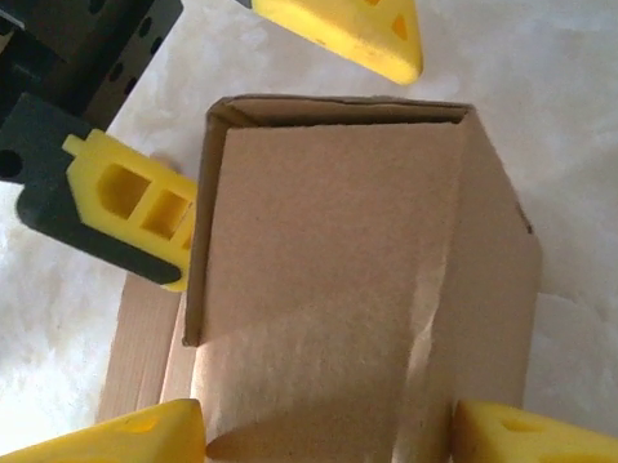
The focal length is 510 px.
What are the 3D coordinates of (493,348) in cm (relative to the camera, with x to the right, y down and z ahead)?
(4.4, 2.8, 12.0)

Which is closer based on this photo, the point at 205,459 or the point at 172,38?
the point at 205,459

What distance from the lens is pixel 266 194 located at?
91 mm

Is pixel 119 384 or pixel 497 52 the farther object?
pixel 119 384

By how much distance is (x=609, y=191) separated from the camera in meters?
0.196

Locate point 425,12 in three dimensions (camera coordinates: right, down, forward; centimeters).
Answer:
(6.0, -11.3, 25.8)

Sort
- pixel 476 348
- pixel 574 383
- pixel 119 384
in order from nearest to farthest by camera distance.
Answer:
pixel 476 348
pixel 574 383
pixel 119 384

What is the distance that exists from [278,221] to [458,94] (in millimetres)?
180

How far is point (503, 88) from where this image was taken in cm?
22.8

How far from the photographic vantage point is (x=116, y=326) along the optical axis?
13.51 inches

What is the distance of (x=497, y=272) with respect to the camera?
11.1 centimetres

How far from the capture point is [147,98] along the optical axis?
373 mm

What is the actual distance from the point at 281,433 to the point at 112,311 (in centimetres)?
29.6

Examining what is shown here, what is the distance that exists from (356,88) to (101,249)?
7.47 inches

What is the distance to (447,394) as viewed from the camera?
84 mm

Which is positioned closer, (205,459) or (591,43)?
(205,459)

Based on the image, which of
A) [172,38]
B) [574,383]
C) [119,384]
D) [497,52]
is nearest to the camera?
[574,383]

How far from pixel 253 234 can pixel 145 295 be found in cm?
26.3

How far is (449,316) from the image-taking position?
0.080 metres

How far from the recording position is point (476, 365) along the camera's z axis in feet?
0.337

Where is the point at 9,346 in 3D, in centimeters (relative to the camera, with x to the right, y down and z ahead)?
(-23.9, 9.2, 40.9)

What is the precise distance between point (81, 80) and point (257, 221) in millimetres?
90

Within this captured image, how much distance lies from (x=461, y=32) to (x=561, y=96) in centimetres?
6.1
